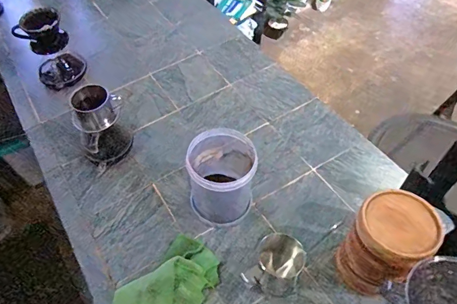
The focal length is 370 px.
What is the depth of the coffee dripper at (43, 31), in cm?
89.4
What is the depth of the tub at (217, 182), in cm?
67.9
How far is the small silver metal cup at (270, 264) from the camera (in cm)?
59.8
